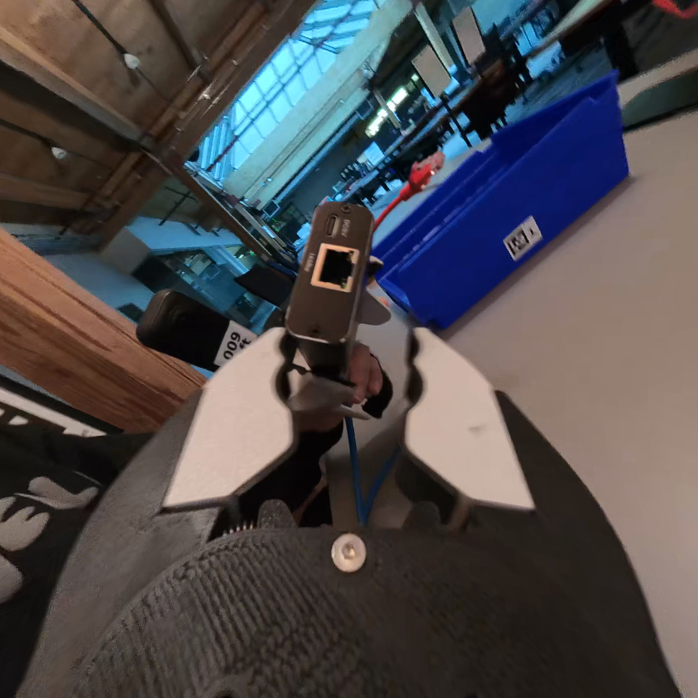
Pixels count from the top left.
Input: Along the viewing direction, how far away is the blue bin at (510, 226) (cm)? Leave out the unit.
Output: 32.9
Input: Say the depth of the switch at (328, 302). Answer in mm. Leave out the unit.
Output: 93
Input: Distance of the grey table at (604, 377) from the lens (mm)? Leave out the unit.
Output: 203
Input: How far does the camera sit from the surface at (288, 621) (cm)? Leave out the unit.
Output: 4.3
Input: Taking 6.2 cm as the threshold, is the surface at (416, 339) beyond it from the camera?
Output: yes
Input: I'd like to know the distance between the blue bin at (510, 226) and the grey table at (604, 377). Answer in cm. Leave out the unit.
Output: 20.2
